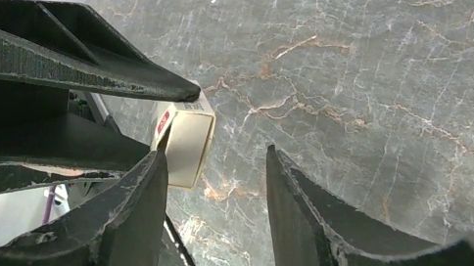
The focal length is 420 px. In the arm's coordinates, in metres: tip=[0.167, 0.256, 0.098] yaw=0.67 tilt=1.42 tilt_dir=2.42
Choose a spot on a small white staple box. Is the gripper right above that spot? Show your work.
Small white staple box: pixel (186, 119)
Going straight down, the gripper lands at: (361, 199)
Gap right in the picture ≈ -0.003 m
Gap up in the picture ≈ 0.012 m
Picture right, in the arm's axes = (cos(yaw), sin(yaw)) = (cos(0.67), sin(0.67)) = (0.784, 0.621)
Picture up, in the arm's axes = (-sin(yaw), cos(yaw)) = (-0.621, 0.784)
Move = gap right × picture right + gap up × picture up = -0.003 × (0.784, 0.621) + 0.012 × (-0.621, 0.784) = (-0.010, 0.008) m
New position = tip + move = (0.167, 0.256) + (-0.010, 0.008) = (0.157, 0.264) m
Length of the move = √((-0.010)² + 0.008²) = 0.013 m
Lined up (within 0.02 m)? 0.013 < 0.02, so yes
